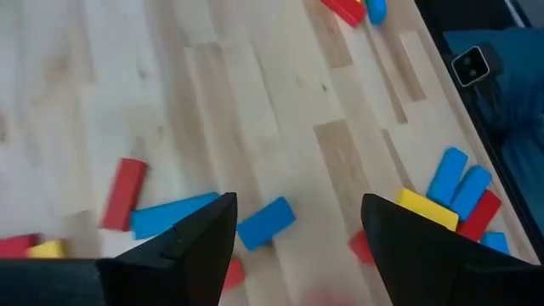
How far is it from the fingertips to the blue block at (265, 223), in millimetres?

184

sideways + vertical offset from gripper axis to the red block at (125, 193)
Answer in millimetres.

left: 167, down: 80

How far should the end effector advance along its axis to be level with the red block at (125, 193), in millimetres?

159

